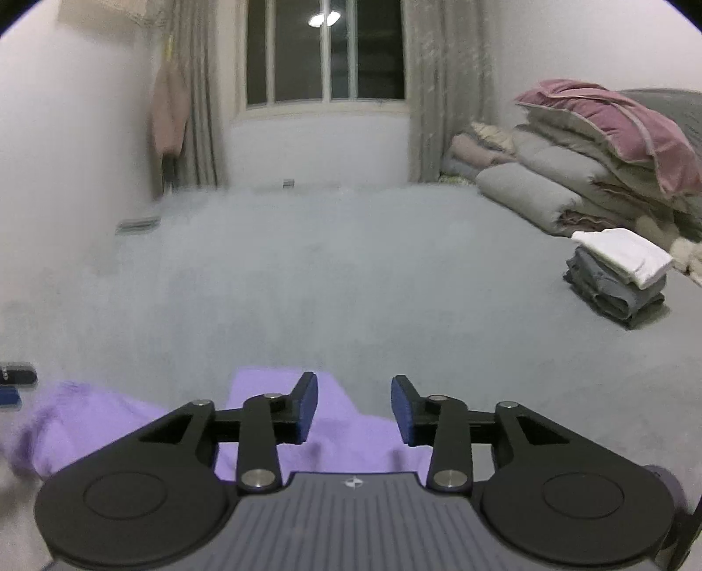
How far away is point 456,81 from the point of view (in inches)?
78.01

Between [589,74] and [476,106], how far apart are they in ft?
3.650

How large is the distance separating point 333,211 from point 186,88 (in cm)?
194.2

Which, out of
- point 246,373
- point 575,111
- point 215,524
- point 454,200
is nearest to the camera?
point 215,524

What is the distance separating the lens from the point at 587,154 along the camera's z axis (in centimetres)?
70.3

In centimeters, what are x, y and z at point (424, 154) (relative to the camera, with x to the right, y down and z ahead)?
(53.0, -113.2, 223.7)

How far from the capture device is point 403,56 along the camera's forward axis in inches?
83.79

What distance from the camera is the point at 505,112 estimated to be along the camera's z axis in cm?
206.7

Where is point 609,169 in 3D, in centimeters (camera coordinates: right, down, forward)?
(68.4, -36.1, 61.7)

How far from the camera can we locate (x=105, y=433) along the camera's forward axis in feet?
0.719

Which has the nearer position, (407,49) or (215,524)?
(215,524)

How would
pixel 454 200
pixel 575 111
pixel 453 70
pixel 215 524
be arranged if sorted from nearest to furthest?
1. pixel 215 524
2. pixel 575 111
3. pixel 454 200
4. pixel 453 70

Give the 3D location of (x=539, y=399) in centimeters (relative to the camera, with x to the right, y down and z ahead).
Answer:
(17.9, 9.1, 26.9)

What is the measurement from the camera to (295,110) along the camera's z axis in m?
2.179

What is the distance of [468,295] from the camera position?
1.514 feet

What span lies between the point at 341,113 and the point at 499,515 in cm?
263.4

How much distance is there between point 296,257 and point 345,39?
8.181 feet

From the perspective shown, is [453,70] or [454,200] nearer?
[454,200]

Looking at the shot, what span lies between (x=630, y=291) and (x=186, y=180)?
2.624 m

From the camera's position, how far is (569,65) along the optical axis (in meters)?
1.200

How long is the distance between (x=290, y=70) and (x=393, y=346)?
2.656m

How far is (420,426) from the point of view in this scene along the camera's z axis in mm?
88

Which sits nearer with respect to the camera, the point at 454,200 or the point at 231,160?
the point at 454,200
